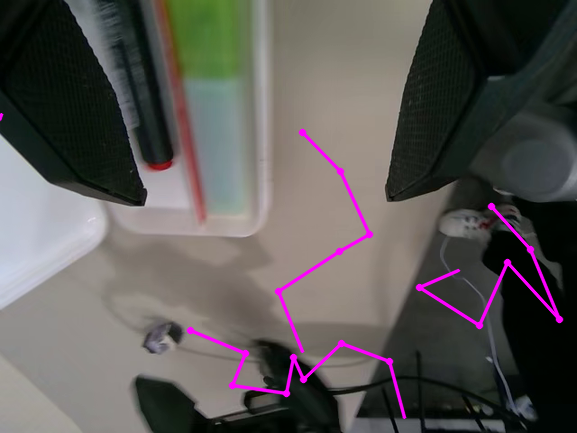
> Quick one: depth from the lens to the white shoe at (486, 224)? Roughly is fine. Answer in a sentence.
The depth at the white shoe at (486, 224) is 102 centimetres.
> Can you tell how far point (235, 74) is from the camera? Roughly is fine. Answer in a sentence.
The estimated depth of point (235, 74) from the camera is 17 centimetres.
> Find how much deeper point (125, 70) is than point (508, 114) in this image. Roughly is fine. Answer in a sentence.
Point (125, 70) sits deeper in the scene than point (508, 114), by 10 centimetres.
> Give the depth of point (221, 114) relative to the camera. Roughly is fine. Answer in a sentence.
Point (221, 114) appears at a camera distance of 18 centimetres.
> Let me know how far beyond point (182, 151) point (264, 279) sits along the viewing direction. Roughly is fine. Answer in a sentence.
Along the optical axis, point (264, 279) is offset behind point (182, 151) by 8 centimetres.
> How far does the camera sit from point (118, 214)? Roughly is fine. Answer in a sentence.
Point (118, 214) has a depth from the camera of 23 centimetres.
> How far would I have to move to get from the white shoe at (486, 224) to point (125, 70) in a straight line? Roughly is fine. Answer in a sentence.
The distance separating the white shoe at (486, 224) and point (125, 70) is roughly 106 centimetres.
